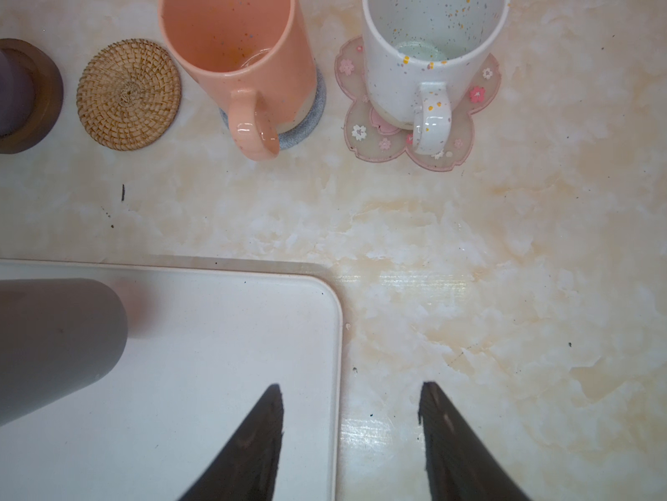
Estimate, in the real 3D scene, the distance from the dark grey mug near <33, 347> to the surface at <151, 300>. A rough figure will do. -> about 4 inches
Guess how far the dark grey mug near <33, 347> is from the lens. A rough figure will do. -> about 7 inches
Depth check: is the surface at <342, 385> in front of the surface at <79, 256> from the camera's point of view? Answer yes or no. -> yes
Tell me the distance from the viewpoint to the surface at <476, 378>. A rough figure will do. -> about 9 inches
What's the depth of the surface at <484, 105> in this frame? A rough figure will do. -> about 10 inches
